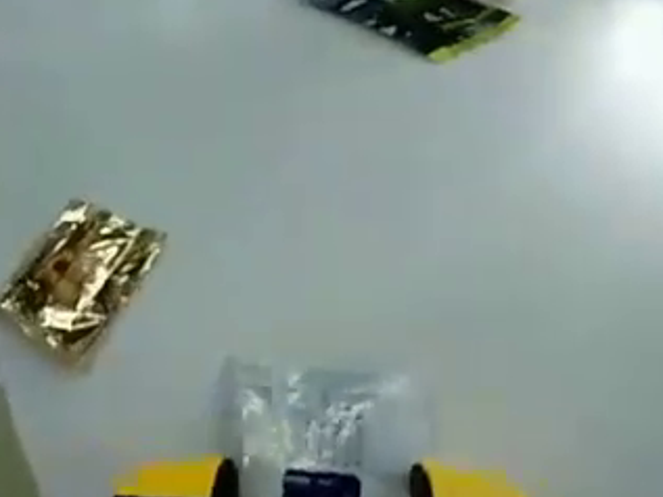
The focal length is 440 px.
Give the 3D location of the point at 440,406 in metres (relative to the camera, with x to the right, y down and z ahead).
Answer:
(0.035, 0.050, 0.132)

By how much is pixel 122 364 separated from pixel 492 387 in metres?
0.126

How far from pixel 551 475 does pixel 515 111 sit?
19.1cm

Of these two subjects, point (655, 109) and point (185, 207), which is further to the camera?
point (655, 109)

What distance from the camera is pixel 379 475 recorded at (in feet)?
0.388

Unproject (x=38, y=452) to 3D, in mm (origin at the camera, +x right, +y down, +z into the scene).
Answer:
(-100, 69, 115)

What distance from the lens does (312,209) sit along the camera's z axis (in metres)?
0.180

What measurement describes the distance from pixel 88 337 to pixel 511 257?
0.165m

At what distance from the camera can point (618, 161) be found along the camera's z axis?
8.22 inches

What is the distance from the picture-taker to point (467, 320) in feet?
0.495

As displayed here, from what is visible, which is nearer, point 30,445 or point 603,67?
point 30,445

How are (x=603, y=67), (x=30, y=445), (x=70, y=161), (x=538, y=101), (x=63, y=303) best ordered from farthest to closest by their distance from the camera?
(x=603, y=67) > (x=538, y=101) > (x=70, y=161) > (x=63, y=303) > (x=30, y=445)

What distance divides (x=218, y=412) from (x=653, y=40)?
1.719ft

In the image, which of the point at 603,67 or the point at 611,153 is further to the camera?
the point at 603,67

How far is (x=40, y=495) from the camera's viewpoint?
10.6 centimetres

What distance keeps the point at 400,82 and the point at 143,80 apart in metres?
0.157

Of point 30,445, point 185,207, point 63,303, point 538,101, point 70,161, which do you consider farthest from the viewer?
point 538,101

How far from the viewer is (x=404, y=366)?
5.53 inches

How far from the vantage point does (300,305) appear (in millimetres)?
154

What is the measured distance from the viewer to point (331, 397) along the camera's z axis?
0.134 metres

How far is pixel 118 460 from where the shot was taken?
0.117m

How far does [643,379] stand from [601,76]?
239 mm

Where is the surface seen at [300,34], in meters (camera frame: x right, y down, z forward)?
(-0.021, -0.145, 0.275)
